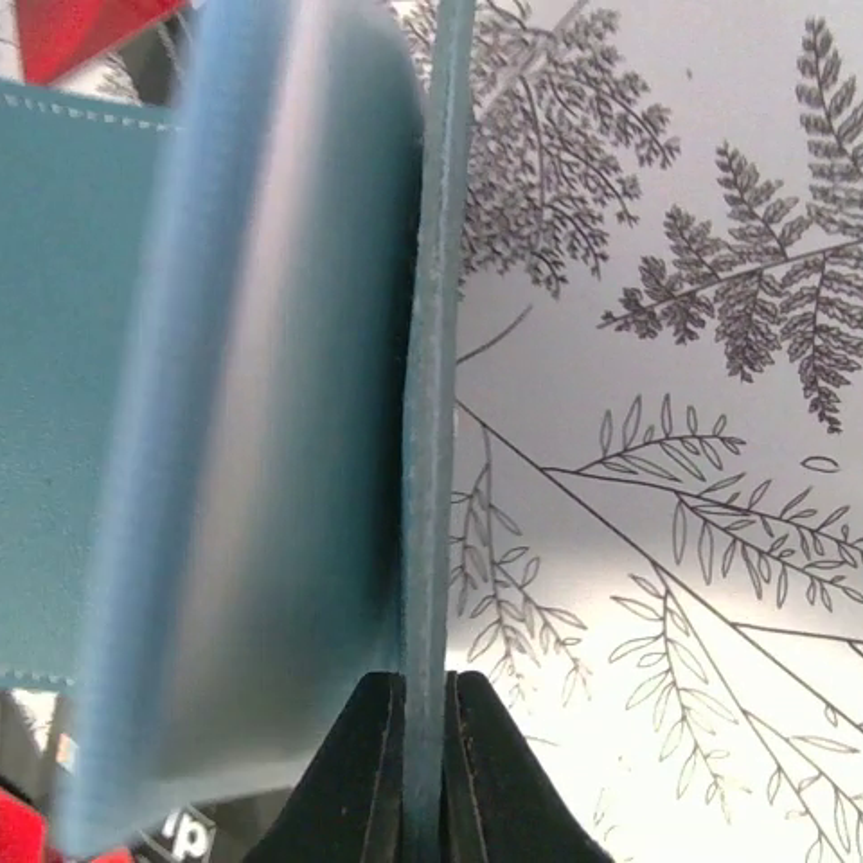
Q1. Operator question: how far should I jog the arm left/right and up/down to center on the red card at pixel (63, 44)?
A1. 97 mm left / 79 mm up.

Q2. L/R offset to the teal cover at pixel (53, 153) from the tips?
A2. 49 mm left.

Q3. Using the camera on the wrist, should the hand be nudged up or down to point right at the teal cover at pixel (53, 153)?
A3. Up.

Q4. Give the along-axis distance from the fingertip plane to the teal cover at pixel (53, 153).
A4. ~30 mm.

